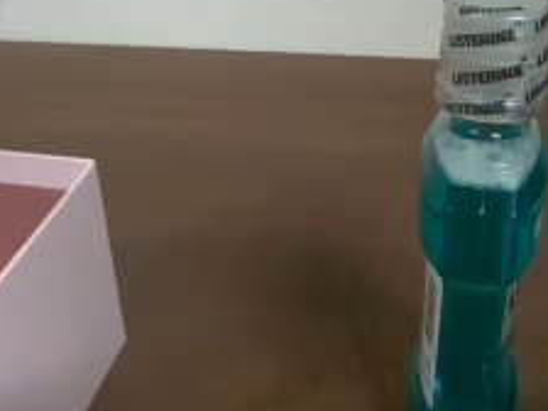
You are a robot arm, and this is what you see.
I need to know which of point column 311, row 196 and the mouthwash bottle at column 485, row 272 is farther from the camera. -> Point column 311, row 196
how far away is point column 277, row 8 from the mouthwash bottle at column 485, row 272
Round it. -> Around 17 in
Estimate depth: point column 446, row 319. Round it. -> Around 9 in
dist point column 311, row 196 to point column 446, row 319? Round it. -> Around 9 in
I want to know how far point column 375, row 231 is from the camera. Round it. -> Around 17 in
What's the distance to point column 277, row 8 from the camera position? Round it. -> Around 24 in
